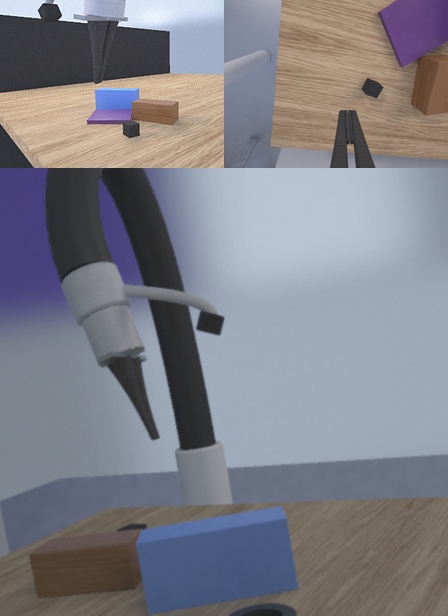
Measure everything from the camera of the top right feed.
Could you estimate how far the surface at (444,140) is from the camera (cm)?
~32.6 cm
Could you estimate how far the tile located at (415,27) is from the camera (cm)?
~20.3 cm
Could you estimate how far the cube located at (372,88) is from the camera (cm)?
~21.9 cm
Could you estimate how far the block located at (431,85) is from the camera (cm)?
~21.0 cm
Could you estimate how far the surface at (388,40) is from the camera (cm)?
~21.5 cm
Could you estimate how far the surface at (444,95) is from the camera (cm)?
~21.7 cm
